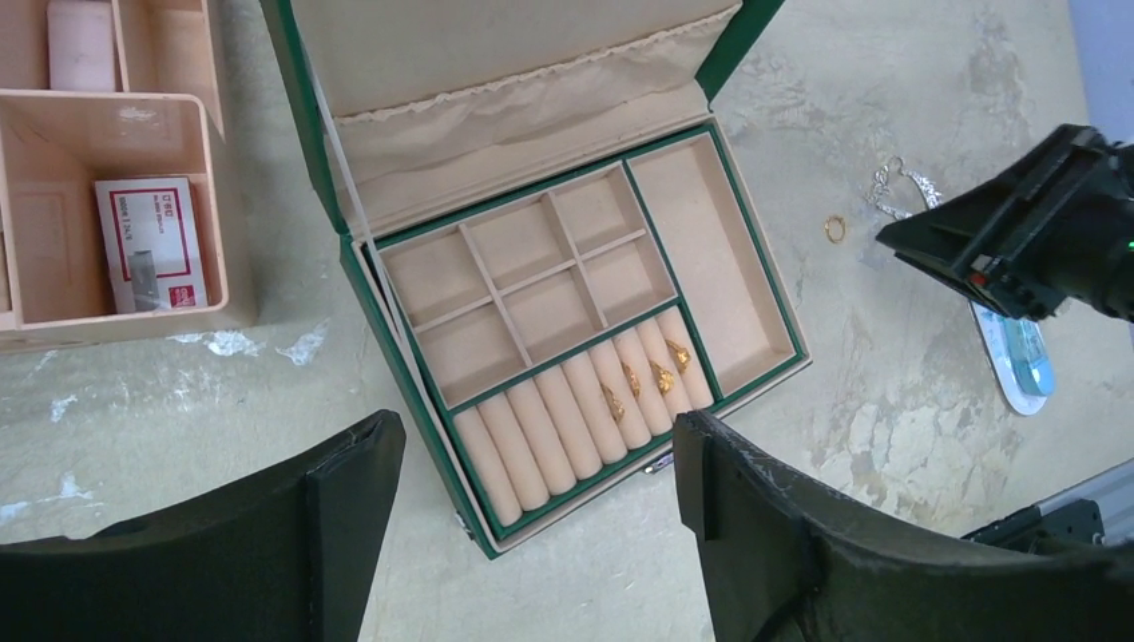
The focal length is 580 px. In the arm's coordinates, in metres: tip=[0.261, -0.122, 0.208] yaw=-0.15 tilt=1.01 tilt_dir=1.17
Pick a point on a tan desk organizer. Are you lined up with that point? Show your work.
Tan desk organizer: at (135, 133)
Going straight down, the gripper lands at: (453, 413)
Error right in the picture ≈ -0.137 m
Error up in the picture ≈ 0.116 m
Picture right, in the arm's axes = (cos(yaw), sin(yaw)) = (cos(-0.15), sin(-0.15)) = (0.989, -0.149)
Picture up, in the arm's axes = (-sin(yaw), cos(yaw)) = (0.149, 0.989)
Move = error right × picture right + error up × picture up = -0.137 × (0.989, -0.149) + 0.116 × (0.149, 0.989) = (-0.118, 0.135) m
New position = tip + move = (0.261, -0.122) + (-0.118, 0.135) = (0.143, 0.013) m
Length of the move = √((-0.118)² + 0.135²) = 0.179 m
Lined up (within 0.02 m)? 0.179 ≥ 0.02, so no
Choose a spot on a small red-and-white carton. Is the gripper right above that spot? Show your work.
Small red-and-white carton: at (143, 203)
Going straight down, the gripper lands at: (453, 413)
Error right in the picture ≈ -0.143 m
Error up in the picture ≈ 0.098 m
Picture right, in the arm's axes = (cos(yaw), sin(yaw)) = (cos(-0.15), sin(-0.15)) = (0.989, -0.149)
Picture up, in the arm's axes = (-sin(yaw), cos(yaw)) = (0.149, 0.989)
Move = error right × picture right + error up × picture up = -0.143 × (0.989, -0.149) + 0.098 × (0.149, 0.989) = (-0.127, 0.118) m
New position = tip + move = (0.261, -0.122) + (-0.127, 0.118) = (0.134, -0.004) m
Length of the move = √((-0.127)² + 0.118²) = 0.173 m
Lined up (within 0.02 m)? 0.173 ≥ 0.02, so no
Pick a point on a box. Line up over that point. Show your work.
Box: at (560, 264)
Going straight down, the gripper lands at: (453, 413)
Error right in the picture ≈ 0.054 m
Error up in the picture ≈ 0.079 m
Picture right, in the arm's axes = (cos(yaw), sin(yaw)) = (cos(-0.15), sin(-0.15)) = (0.989, -0.149)
Picture up, in the arm's axes = (-sin(yaw), cos(yaw)) = (0.149, 0.989)
Move = error right × picture right + error up × picture up = 0.054 × (0.989, -0.149) + 0.079 × (0.149, 0.989) = (0.065, 0.070) m
New position = tip + move = (0.261, -0.122) + (0.065, 0.070) = (0.326, -0.052) m
Length of the move = √(0.065² + 0.070²) = 0.096 m
Lined up already (within 0.02 m)? 0.096 ≥ 0.02, so no
